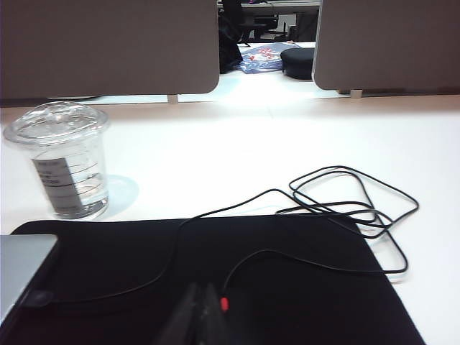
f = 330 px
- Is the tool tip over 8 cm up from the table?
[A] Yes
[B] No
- [A] Yes
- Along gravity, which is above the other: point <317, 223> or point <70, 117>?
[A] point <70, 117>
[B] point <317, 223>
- [A] point <70, 117>
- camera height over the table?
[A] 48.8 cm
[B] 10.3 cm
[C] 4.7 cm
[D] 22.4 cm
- [D] 22.4 cm
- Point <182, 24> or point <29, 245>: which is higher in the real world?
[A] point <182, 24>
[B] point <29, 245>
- [A] point <182, 24>
